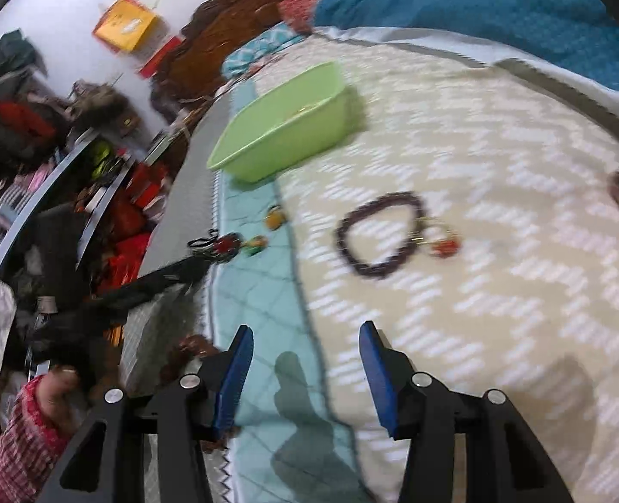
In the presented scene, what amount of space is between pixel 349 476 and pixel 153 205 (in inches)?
66.61

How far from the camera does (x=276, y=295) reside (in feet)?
0.55

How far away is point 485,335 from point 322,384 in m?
0.08

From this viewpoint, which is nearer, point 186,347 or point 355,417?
point 355,417

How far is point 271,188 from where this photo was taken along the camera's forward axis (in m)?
0.25

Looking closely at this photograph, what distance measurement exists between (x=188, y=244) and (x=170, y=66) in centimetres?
160.7

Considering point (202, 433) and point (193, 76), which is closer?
point (202, 433)

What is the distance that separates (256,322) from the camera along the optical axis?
16.4 centimetres

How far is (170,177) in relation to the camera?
1428 millimetres

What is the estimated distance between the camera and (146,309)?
0.28 meters

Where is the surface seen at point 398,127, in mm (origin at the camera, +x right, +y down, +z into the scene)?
(77, -108, 202)

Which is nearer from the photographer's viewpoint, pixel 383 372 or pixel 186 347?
pixel 383 372

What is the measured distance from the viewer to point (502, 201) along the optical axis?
0.11 metres

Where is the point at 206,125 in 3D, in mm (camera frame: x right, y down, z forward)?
(-316, -394, 708)

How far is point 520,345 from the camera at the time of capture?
78 mm

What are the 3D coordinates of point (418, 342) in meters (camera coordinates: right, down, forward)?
(0.049, 0.040, 0.106)

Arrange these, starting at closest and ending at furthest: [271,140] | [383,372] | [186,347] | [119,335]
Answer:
[383,372] < [186,347] < [271,140] < [119,335]

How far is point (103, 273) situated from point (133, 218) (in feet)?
1.45

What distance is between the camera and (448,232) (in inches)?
4.96

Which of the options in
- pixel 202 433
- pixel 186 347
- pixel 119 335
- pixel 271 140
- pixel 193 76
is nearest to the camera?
pixel 202 433

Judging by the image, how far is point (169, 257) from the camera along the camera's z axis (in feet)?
1.02

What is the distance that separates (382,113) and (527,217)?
0.586ft

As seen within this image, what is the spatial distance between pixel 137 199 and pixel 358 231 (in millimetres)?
1652
